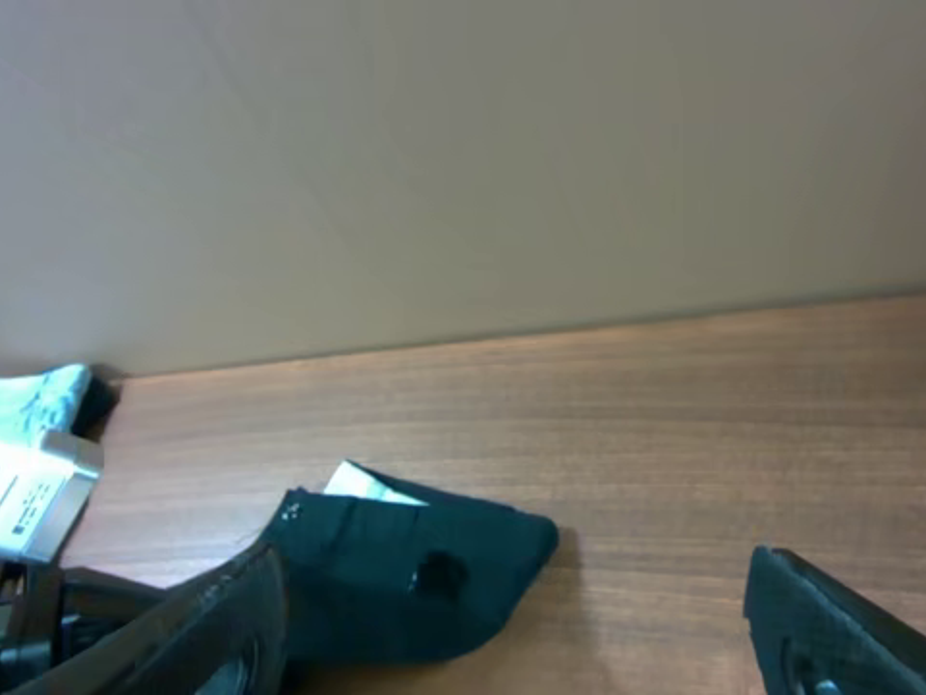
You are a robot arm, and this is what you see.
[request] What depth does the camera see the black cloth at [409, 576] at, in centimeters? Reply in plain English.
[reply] Roughly 46.3 centimeters from the viewpoint.
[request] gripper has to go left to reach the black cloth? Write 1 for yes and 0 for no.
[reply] 1
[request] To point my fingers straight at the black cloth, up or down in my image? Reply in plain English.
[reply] Camera frame says down.
